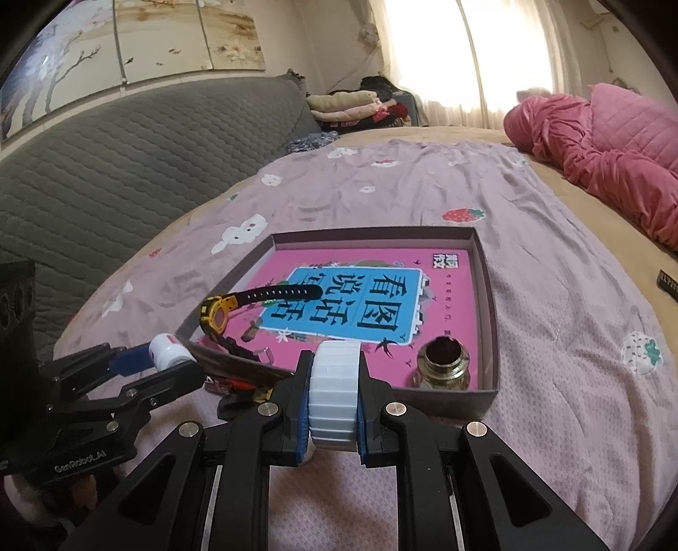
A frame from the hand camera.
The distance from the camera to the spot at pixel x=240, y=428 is 2.7 in.
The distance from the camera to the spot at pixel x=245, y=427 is 2.7 in.
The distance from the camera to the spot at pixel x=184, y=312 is 13.6 in.
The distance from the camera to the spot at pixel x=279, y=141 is 50.8 in.
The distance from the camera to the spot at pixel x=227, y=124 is 37.7 in.
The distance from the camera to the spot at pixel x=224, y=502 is 1.6 in.
